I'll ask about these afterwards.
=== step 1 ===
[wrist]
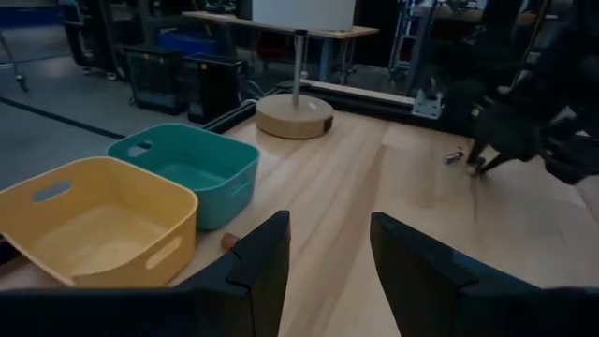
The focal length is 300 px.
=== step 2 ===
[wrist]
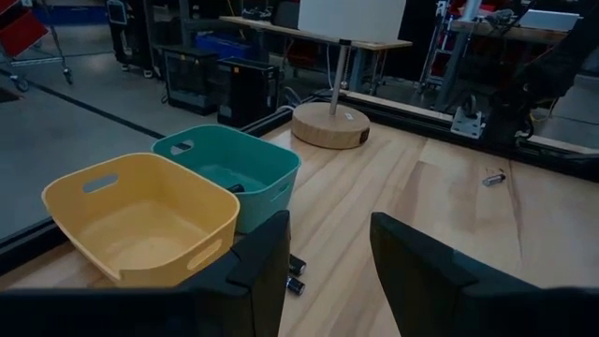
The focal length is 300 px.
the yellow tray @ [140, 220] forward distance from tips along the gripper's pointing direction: 18 centimetres
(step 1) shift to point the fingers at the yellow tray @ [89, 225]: 23 centimetres left, 10 centimetres down
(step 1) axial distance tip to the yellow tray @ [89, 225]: 17 centimetres
